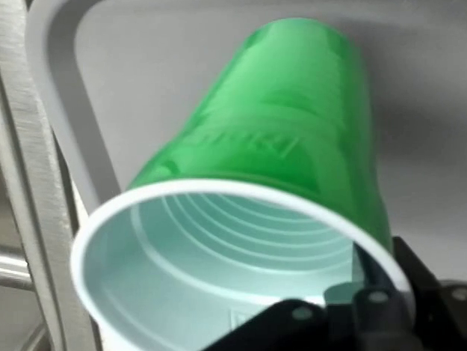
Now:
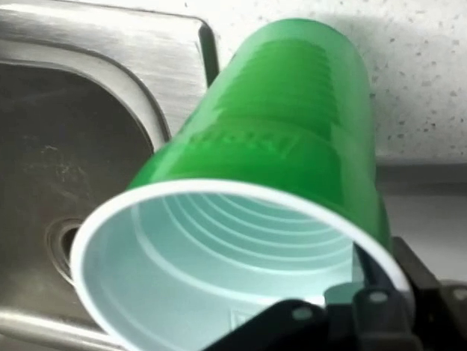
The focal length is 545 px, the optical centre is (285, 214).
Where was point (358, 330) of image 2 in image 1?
on the gripper
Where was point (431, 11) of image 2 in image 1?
out of view
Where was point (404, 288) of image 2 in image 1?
on the gripper
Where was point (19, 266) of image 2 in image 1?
out of view
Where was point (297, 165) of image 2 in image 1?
moved
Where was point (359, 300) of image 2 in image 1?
on the gripper
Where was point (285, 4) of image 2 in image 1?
out of view
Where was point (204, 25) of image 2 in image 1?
out of view
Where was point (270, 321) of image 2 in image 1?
on the gripper
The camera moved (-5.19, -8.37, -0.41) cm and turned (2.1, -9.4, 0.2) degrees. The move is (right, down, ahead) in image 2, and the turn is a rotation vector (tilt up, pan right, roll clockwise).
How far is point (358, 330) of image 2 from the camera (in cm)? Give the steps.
Same point in image 1: it moves with the camera, so can't triangulate
Depth: about 11.4 cm
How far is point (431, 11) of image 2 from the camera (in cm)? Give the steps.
Same point in image 1: out of view, so can't triangulate
Depth: about 22.7 cm
